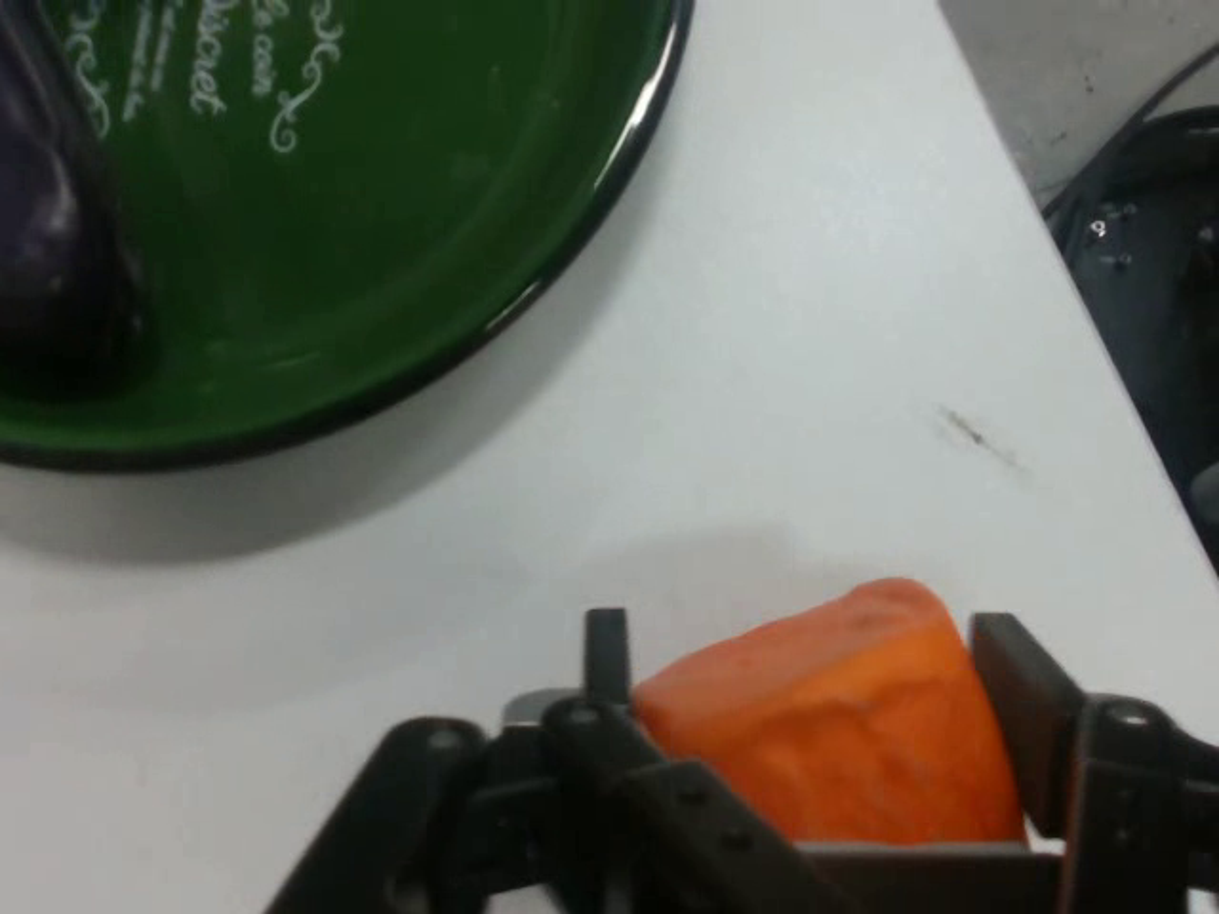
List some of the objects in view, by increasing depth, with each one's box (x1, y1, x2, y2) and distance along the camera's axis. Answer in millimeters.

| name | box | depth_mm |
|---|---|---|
| purple eggplant | [0, 0, 141, 388] | 220 |
| green plate | [0, 0, 691, 470] | 251 |

